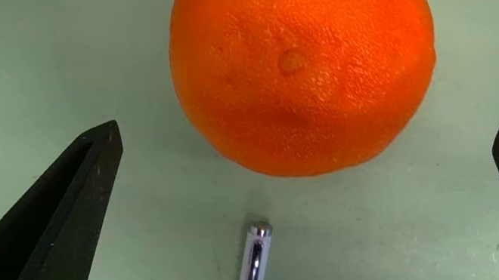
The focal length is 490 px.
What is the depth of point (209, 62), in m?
0.110
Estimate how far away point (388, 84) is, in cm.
10.9
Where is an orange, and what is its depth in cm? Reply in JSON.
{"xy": [301, 31], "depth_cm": 10.5}
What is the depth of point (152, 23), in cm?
19.1
